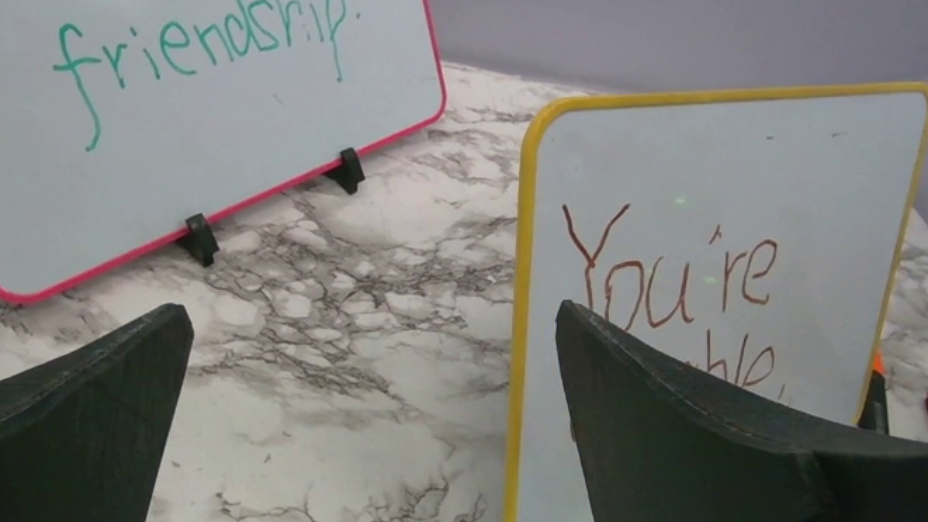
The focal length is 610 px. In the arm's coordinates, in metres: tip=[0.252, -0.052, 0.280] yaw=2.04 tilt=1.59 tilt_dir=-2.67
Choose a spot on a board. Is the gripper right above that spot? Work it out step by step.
Board: at (135, 55)
Where the gripper would land: below the picture
Offset right in the picture ≈ -0.137 m
Offset up in the picture ≈ 0.280 m
Picture right, in the arm's axes = (cos(yaw), sin(yaw)) = (cos(2.04), sin(2.04)) = (-0.452, 0.892)
Picture up, in the arm's axes = (-sin(yaw), cos(yaw)) = (-0.892, -0.452)
Move = offset right × picture right + offset up × picture up = -0.137 × (-0.452, 0.892) + 0.280 × (-0.892, -0.452) = (-0.188, -0.249) m
Goal = tip + move = (0.252, -0.052) + (-0.188, -0.249) = (0.064, -0.301) m
Length of the move = √((-0.188)² + (-0.249)²) = 0.312 m
Lined up (within 0.02 m)? 0.312 ≥ 0.02, so no
